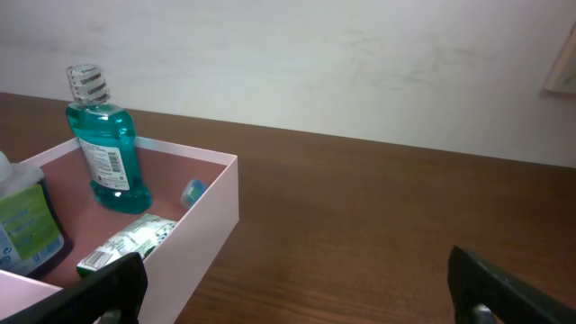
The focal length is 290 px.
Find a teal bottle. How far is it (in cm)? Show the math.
Position in the image: (101, 122)
Edge pixels: (80, 65), (133, 213)
Size in the image = sqrt((133 - 80)^2 + (213 - 65)^2) = 157 px
True size: about 17.6 cm
Depth = focal length * true size / size in the image = 290 * 17.6 / 157 = 32.5 cm
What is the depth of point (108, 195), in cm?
35.1
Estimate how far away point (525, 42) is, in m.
0.477
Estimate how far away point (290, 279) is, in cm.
29.7
